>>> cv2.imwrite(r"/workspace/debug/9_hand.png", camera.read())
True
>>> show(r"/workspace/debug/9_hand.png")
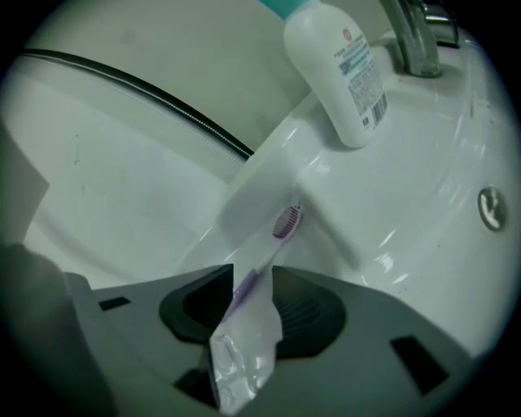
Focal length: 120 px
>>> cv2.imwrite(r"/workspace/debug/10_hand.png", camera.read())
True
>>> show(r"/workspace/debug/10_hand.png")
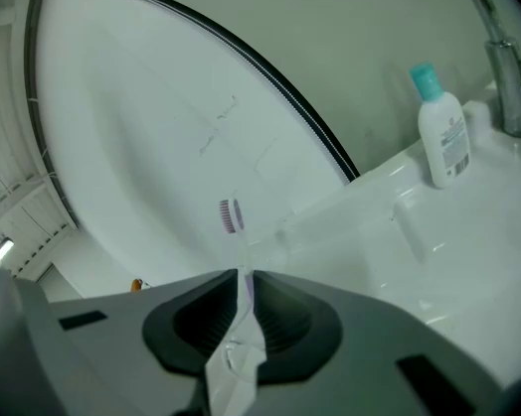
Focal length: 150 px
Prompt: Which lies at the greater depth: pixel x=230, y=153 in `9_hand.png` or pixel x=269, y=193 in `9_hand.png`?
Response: pixel x=230, y=153 in `9_hand.png`

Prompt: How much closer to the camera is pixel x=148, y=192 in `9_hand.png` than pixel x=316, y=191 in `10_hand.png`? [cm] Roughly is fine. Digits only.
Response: 11

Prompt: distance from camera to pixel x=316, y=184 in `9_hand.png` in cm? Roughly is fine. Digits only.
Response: 9

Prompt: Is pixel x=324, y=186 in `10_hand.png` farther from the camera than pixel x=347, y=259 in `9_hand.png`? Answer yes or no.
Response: yes

